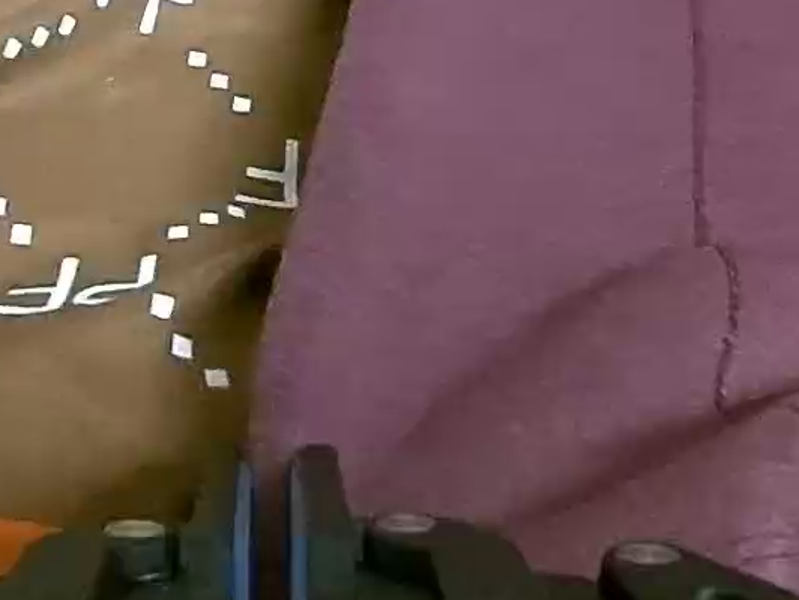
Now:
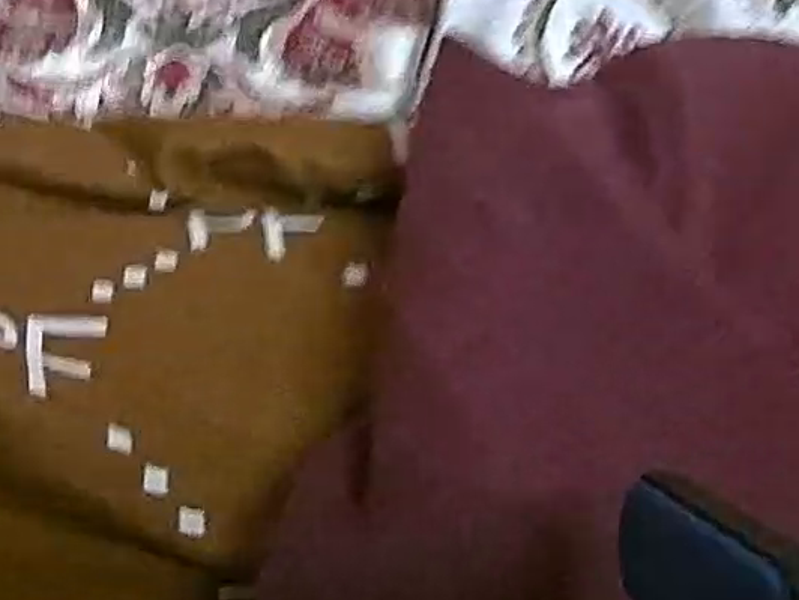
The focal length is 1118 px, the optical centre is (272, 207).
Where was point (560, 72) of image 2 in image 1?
out of view
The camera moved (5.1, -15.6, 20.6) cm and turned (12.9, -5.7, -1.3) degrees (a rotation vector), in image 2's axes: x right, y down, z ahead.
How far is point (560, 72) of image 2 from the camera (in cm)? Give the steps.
Same point in image 1: out of view, so can't triangulate
Estimated depth ≈ 32.5 cm
